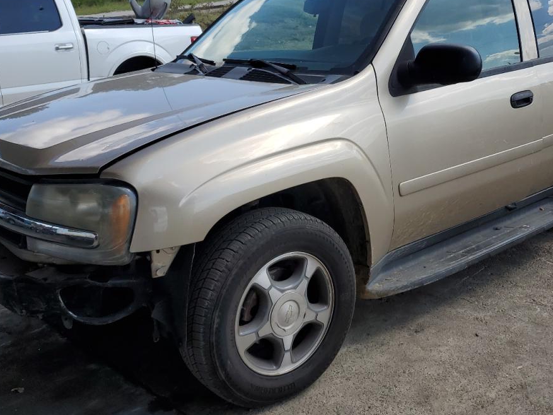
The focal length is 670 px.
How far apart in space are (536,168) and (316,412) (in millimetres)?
1924

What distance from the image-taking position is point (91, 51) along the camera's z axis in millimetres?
8208

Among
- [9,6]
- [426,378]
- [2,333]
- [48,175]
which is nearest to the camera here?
[48,175]

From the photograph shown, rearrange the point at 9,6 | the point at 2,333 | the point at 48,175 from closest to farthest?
the point at 48,175 < the point at 2,333 < the point at 9,6

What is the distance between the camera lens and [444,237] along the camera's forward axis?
3384mm

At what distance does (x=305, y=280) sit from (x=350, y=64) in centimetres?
99

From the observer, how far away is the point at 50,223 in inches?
94.7

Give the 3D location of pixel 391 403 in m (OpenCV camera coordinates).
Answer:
(0.47, 0.80, 2.73)

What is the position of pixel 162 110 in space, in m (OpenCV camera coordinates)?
(-0.46, -0.40, 2.75)

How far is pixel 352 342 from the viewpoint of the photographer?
3.25 meters

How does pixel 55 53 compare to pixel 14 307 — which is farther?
pixel 55 53

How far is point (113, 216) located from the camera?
2.27 m

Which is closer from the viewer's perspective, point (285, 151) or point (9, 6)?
point (285, 151)

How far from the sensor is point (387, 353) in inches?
123

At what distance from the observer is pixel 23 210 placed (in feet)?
8.31

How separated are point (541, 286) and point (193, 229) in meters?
2.30

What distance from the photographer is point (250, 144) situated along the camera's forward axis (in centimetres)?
249

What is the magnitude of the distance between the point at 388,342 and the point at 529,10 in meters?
2.01

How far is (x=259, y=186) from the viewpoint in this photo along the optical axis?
247 centimetres

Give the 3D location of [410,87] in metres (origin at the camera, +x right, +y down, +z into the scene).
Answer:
(0.60, -0.54, 2.96)

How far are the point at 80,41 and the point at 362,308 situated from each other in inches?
232

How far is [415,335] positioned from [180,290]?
53.6 inches

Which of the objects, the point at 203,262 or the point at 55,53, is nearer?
the point at 203,262
